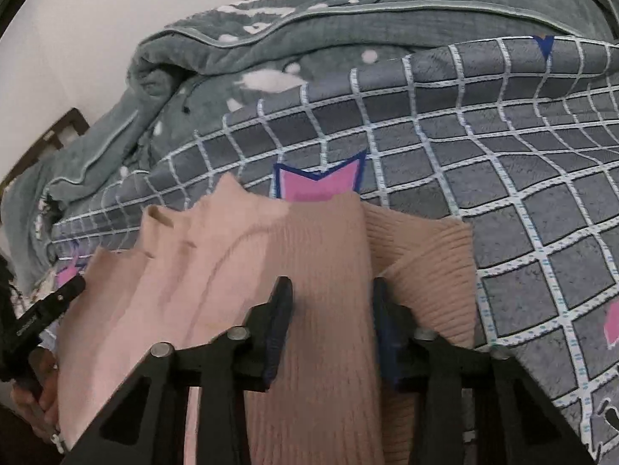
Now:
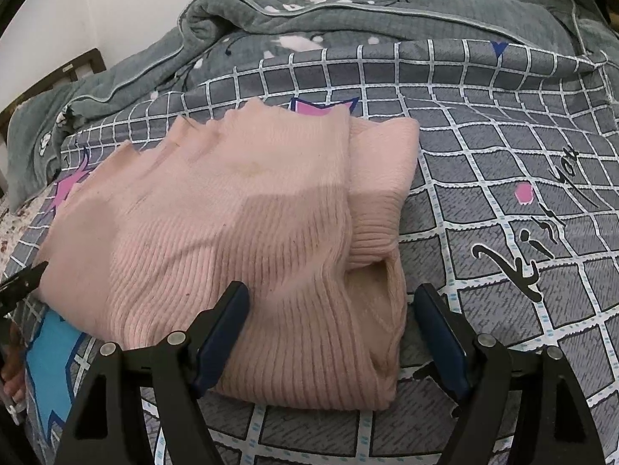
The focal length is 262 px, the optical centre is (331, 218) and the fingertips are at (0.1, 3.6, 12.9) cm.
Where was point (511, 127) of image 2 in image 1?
[587, 179]
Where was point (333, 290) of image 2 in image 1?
out of view
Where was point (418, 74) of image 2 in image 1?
[443, 99]
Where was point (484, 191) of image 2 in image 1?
[566, 333]
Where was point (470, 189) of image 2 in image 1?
[549, 336]
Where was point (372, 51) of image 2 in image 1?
[372, 78]
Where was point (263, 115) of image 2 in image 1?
[237, 210]
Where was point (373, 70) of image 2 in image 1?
[379, 104]
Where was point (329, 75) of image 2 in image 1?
[318, 121]
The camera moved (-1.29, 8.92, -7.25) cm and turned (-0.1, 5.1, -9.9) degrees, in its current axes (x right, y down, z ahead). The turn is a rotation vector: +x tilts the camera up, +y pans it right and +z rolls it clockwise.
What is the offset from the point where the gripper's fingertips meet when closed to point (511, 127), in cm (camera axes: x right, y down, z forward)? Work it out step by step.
Match in image 1: (587, 179)
Lens distortion: too large to triangulate
Depth ~ 19.7 cm
Right of the camera ~ 17.4 cm
Down from the camera ~ -8.8 cm
Offset = (right, down, depth) - fingertips = (17.4, -8.8, 19.7) - (0.1, 3.6, 12.9) = (17.3, -12.4, 6.8) cm
If I closed now, would that point be between the fingertips? no
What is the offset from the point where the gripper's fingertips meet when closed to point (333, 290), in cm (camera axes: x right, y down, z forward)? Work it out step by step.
Match in image 1: out of view, so can't triangulate
Depth ~ 10.1 cm
Right of the camera = (x - centre x) * depth / focal length = (333 - 331) * 10.1 / 262 = 0.1 cm
Down from the camera = (y - centre y) * depth / focal length = (290 - 218) * 10.1 / 262 = 2.8 cm
Offset = (right, down, depth) - fingertips = (0.1, 2.8, 10.1) - (0.1, 3.6, 12.9) = (0.0, -0.8, -2.8) cm
If I closed now, would that point be between the fingertips? maybe
